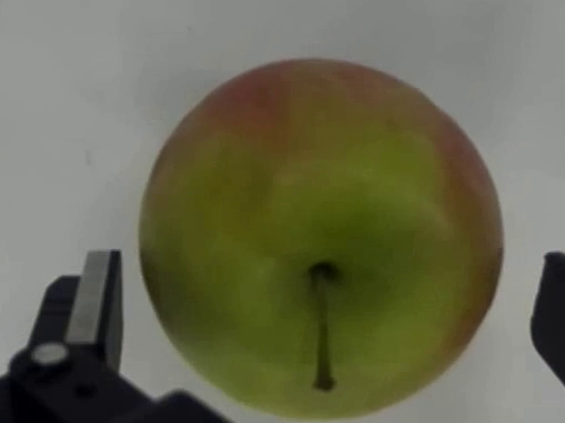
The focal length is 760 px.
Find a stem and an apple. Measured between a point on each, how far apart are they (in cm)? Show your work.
Stem: pixel (322, 272), depth ≈ 12.6 cm
Apple: pixel (322, 220), depth ≈ 12.4 cm
Offset across the image ≈ 0.9 cm
Depth offset = 12.6 - 12.4 = 0.2 cm
Straight-line distance = sqrt(offset across the image^2 + depth offset^2) = sqrt(0.9^2 + 0.2^2) = 0.9 cm
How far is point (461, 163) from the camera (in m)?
0.13
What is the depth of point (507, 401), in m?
0.20
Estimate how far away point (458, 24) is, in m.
0.17
